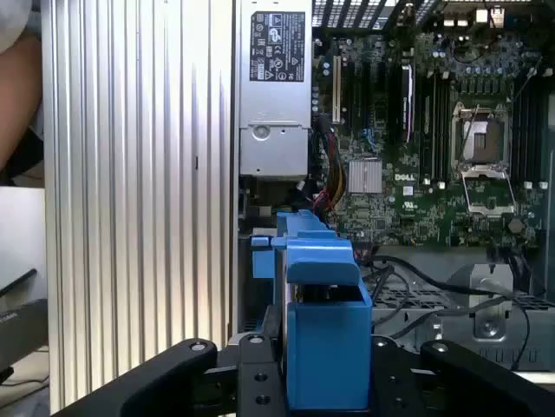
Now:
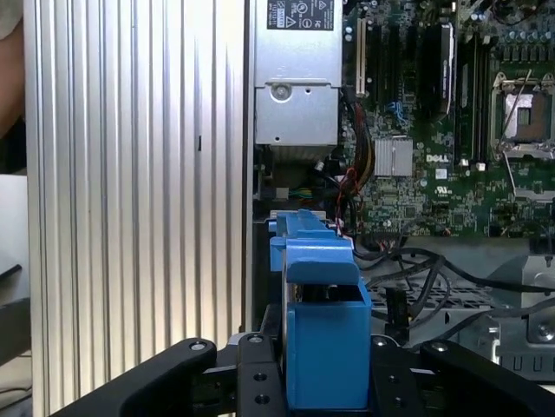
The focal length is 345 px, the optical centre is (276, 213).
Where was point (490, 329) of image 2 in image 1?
[434, 326]
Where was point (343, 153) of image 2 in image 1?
[322, 173]
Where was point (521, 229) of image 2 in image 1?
[478, 239]
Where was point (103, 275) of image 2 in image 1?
[112, 279]
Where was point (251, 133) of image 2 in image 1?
[236, 164]
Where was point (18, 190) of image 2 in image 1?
[34, 202]
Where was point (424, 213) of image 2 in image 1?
[393, 225]
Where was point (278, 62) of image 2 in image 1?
[259, 107]
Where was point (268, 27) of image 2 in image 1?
[250, 79]
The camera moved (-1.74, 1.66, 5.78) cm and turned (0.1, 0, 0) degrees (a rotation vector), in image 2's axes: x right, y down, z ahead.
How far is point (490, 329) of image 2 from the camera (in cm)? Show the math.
Same point in image 1: (434, 326)
Lens distortion: small
Corrected for the turn = (434, 326) rotated by (-0.1, 0, 0) degrees = (434, 327)
Shift in x = 434 - 490 = -56 px
Pixels from centre = 434 - 276 = 158 px
Depth = (focal length × move right - pixels from centre × move ahead) / shift = (345 × (-1.74) - 158 × 5.78) / (-56) = (-600.3 - 913.24) / (-56) = -1513.54 / (-56) = 27.0 cm
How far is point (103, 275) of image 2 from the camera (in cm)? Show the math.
Same point in image 1: (112, 279)
Lens distortion: small
Corrected for the turn = (112, 279) rotated by (-0.1, 0, 0) degrees = (112, 280)
Shift in x = 112 - 103 = 9 px, too small to triangulate
Estimated depth ≈ 41.9 cm
